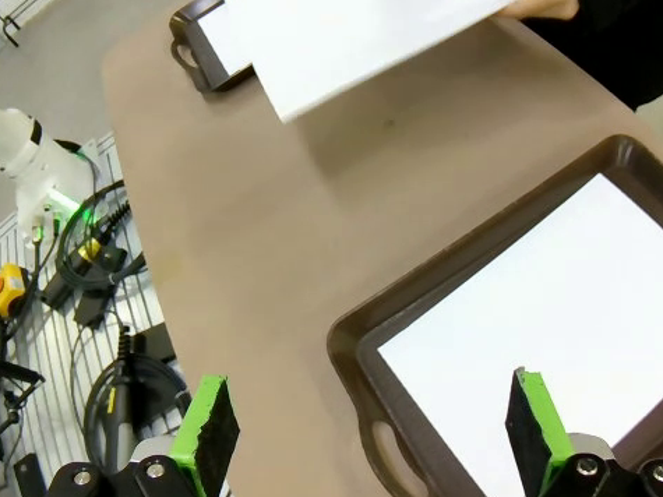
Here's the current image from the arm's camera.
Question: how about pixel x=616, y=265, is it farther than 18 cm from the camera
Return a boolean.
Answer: true

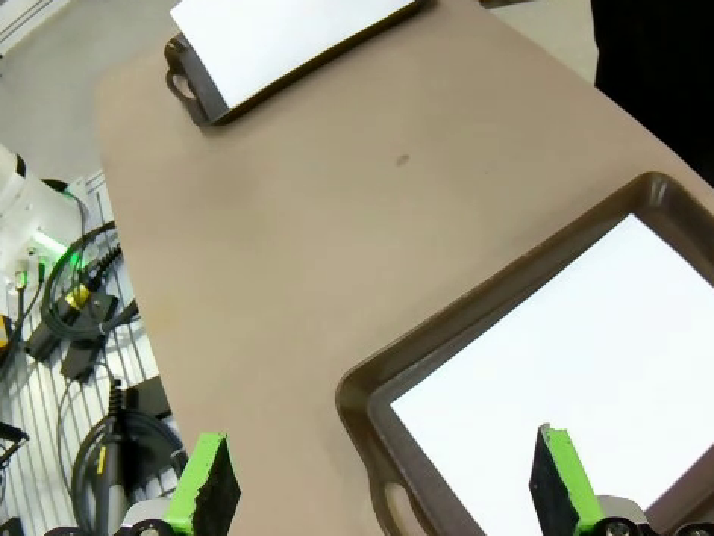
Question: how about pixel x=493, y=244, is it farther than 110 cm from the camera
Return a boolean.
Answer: false

